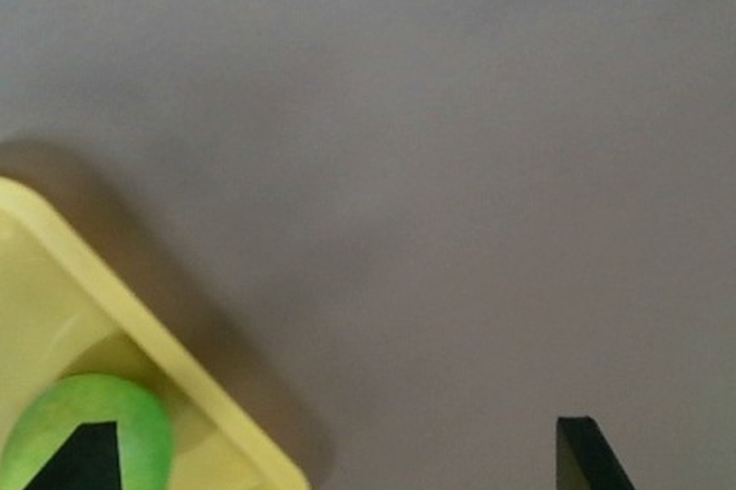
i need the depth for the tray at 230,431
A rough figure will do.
377 mm
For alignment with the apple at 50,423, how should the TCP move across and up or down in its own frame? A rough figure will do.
left 140 mm and down 77 mm
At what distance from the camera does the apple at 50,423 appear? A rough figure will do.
333 mm
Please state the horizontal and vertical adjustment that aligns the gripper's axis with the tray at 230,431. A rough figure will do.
left 67 mm and down 101 mm
